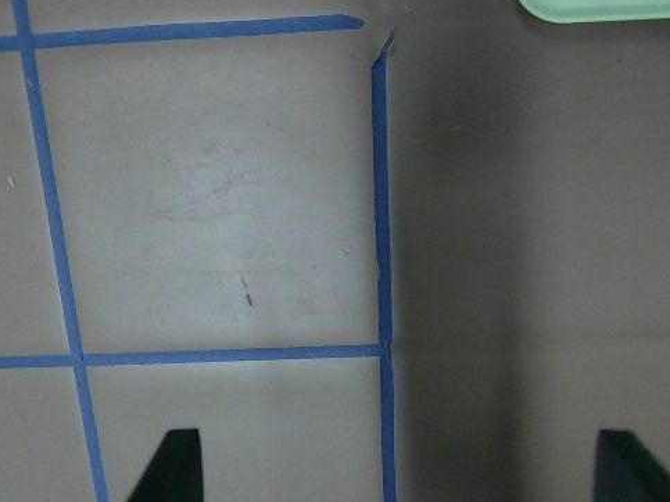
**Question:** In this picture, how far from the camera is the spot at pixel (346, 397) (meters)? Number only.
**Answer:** 0.499

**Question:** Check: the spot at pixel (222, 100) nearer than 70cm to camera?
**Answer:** yes

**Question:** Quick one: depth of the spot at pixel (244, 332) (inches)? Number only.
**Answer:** 19.2

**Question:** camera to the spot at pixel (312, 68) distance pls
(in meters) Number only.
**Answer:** 0.433

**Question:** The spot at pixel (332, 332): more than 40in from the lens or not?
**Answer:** no

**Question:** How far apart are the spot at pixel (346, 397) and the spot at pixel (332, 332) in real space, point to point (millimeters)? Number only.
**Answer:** 55

